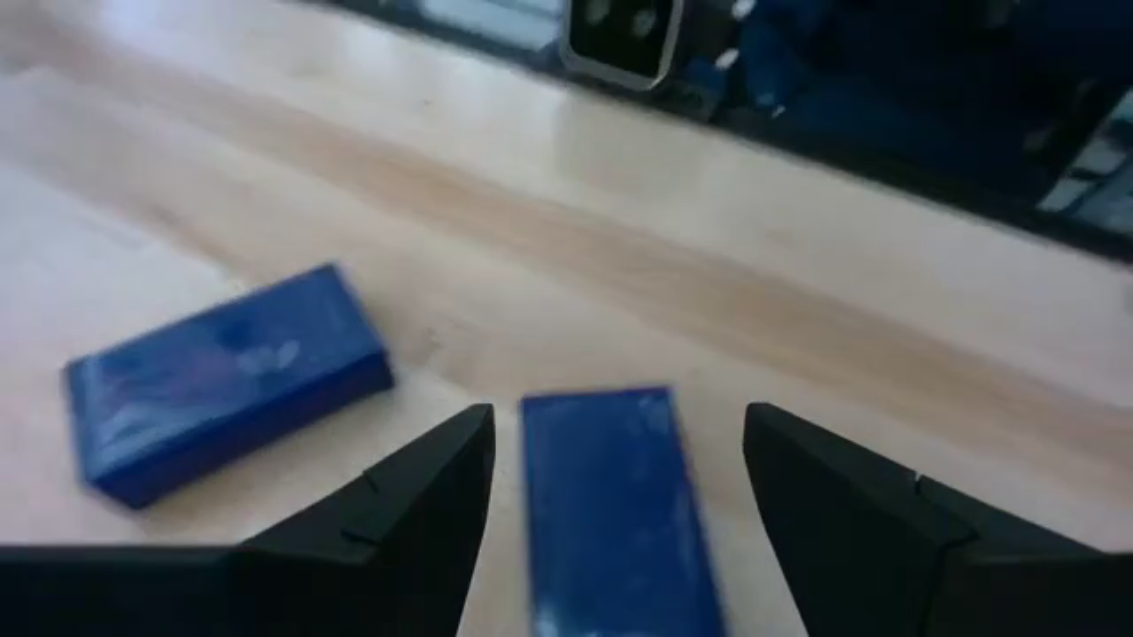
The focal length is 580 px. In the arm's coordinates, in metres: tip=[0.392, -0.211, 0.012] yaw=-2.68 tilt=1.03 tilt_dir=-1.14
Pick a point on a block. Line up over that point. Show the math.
Block: at (618, 505)
Spot straight below the gripper: (618, 448)
Offset right in the picture ≈ 0.000 m
Offset up in the picture ≈ -0.012 m
Picture right, in the arm's axes = (cos(yaw), sin(yaw)) = (cos(-2.68), sin(-2.68)) = (-0.895, -0.445)
Picture up, in the arm's axes = (-sin(yaw), cos(yaw)) = (0.445, -0.895)
Move = offset right × picture right + offset up × picture up = 0.000 × (-0.895, -0.445) + (-0.012) × (0.445, -0.895) = (-0.005, 0.011) m
Goal = tip + move = (0.392, -0.211) + (-0.005, 0.011) = (0.387, -0.200) m
Length of the move = √((-0.005)² + 0.011²) = 0.012 m
Lined up before the move (within 0.02 m)? 0.012 < 0.02, so yes
